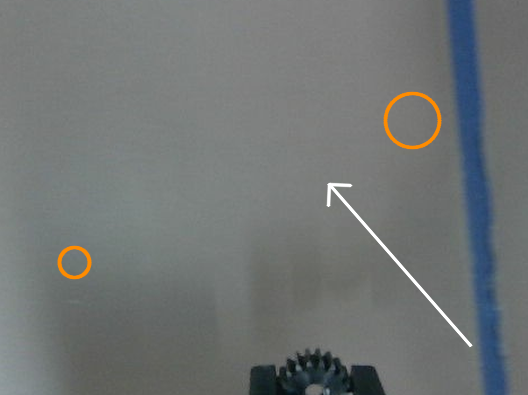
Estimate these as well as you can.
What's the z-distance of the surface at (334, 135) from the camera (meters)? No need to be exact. 0.19 meters
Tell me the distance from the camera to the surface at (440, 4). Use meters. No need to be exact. 0.19 meters
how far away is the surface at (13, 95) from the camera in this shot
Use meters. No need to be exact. 0.19 meters
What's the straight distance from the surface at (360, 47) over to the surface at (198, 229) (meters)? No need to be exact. 0.09 meters
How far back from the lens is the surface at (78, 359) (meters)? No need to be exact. 0.20 meters
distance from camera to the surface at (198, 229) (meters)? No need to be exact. 0.20 meters
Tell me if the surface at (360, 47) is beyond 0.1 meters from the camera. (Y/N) Y
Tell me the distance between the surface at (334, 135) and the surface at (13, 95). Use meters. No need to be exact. 0.12 meters
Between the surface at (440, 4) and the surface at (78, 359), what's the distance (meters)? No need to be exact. 0.19 meters
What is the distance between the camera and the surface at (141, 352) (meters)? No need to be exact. 0.20 meters
